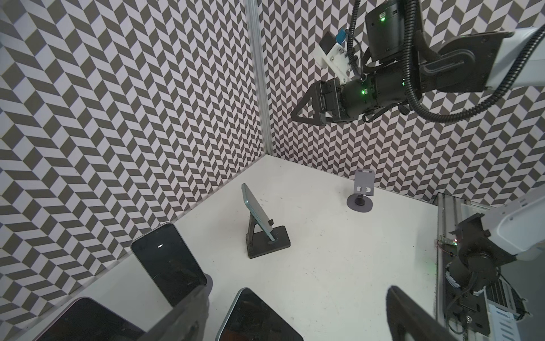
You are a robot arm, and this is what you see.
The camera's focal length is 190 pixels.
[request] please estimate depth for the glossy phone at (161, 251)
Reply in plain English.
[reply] Relative to the camera, the glossy phone at (161, 251) sits at a depth of 354 millimetres.
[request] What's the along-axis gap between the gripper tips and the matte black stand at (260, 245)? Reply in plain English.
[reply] The forward distance from the fingertips along the approach axis to the matte black stand at (260, 245) is 326 millimetres.
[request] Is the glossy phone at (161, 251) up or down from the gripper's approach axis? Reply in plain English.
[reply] In the gripper's frame, pointing straight at the glossy phone at (161, 251) requires the gripper to move down.
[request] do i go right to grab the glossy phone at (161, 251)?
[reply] no
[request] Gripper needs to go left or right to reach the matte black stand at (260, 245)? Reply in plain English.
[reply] To line up with the matte black stand at (260, 245), the gripper must shift left.
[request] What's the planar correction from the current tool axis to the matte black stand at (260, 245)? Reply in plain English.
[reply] To center the matte black stand at (260, 245) on the tool axis, the gripper moves 82 millimetres to the left and 274 millimetres down.
